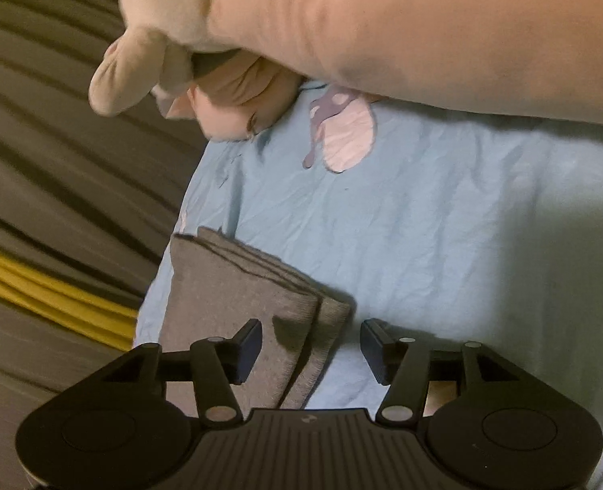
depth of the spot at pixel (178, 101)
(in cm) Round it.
42 centimeters.
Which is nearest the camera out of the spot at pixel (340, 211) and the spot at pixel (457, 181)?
The spot at pixel (457, 181).
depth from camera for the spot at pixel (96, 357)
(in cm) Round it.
It's about 106 centimeters away.
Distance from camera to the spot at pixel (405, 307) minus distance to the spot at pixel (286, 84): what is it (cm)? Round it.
About -17 centimeters.
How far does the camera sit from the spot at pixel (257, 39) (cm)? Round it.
Around 16 centimeters.
